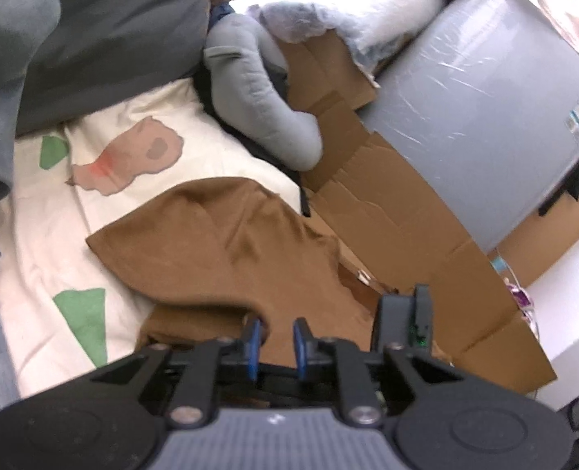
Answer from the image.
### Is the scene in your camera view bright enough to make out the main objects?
Yes, the light is good enough to see the main objects clearly.

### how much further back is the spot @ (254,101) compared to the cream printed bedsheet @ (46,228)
18.2 cm

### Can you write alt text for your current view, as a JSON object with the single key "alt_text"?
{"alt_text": "A dark robot gripper in front of crumpled brown fabric, with a cream printed sheet and cardboard nearby."}

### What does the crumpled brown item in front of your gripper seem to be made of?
It seems to be made of soft fabric.

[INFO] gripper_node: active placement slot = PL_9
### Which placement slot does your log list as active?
Slot PL_9

